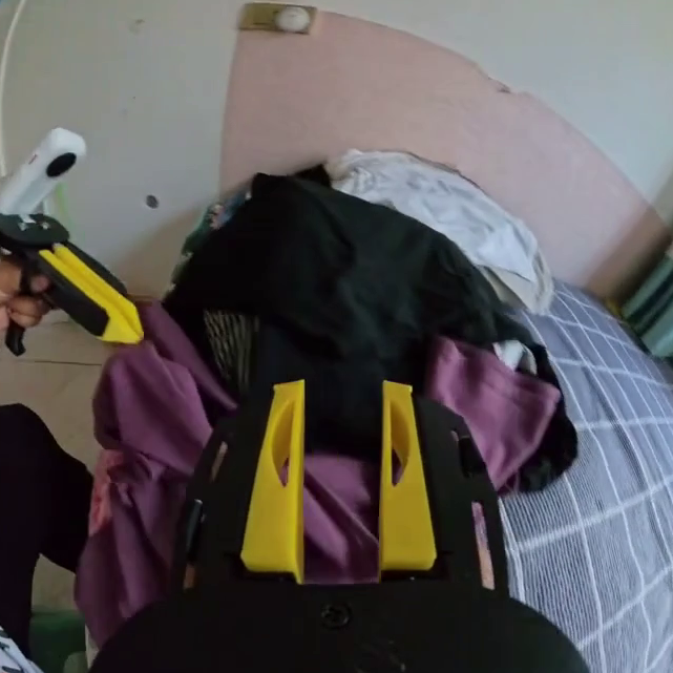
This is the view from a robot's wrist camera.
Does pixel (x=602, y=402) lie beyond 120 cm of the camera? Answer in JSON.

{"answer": false}

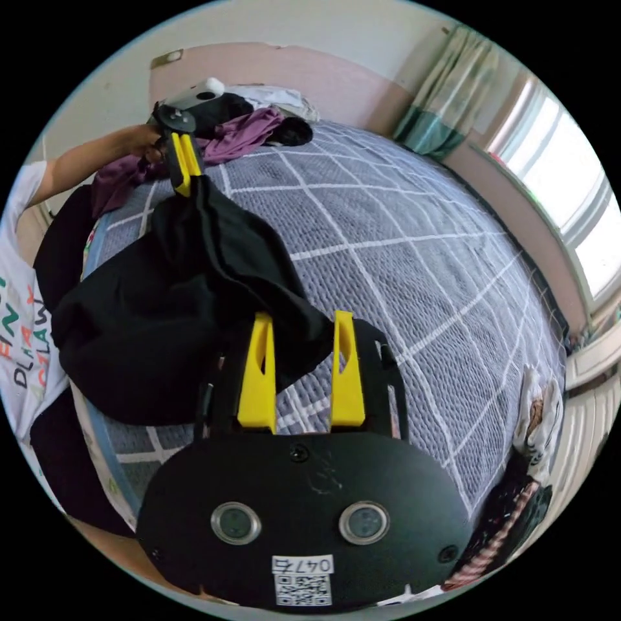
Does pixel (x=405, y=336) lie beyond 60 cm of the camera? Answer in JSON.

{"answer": false}

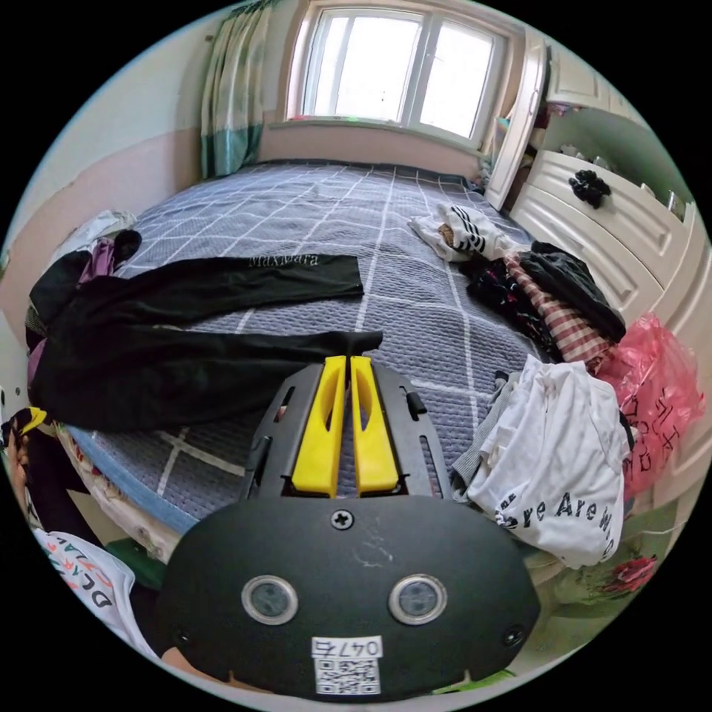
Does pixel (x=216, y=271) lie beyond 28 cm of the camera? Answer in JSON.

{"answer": true}

